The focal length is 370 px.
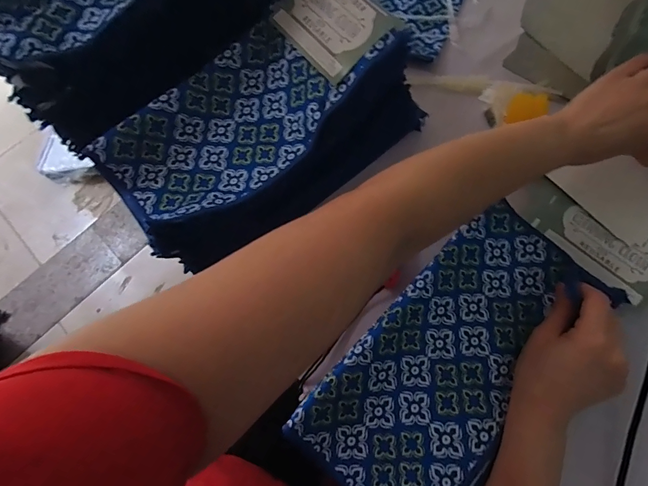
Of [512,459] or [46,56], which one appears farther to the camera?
[46,56]

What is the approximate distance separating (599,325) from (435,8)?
0.473 m

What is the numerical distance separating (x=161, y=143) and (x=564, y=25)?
451 mm

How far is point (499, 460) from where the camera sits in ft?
0.947

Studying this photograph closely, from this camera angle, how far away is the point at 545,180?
38.8cm

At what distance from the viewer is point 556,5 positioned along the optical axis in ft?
1.285

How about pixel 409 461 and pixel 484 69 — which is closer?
pixel 409 461

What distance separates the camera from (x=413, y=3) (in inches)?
20.89

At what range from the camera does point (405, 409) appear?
321mm

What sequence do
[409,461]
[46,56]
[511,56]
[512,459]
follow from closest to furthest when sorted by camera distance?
[512,459]
[409,461]
[46,56]
[511,56]

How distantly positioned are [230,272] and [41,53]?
0.314 meters

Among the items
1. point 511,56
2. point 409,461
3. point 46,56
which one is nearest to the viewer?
point 409,461

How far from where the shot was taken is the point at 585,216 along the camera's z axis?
373 mm

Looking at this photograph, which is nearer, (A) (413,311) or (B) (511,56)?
(A) (413,311)

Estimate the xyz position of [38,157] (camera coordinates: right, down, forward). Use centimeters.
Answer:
(-109.0, -32.9, 149.5)

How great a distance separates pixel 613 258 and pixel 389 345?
0.249 m

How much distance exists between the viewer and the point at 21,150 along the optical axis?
1.521m

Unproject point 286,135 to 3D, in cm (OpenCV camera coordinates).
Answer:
(-3.6, -10.7, 36.9)

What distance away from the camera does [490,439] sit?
0.980ft

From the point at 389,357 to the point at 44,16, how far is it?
1.439ft

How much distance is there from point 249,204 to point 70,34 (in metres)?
0.222

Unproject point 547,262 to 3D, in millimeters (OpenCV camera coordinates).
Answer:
(216, 19, 341)

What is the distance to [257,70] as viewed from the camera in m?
0.390
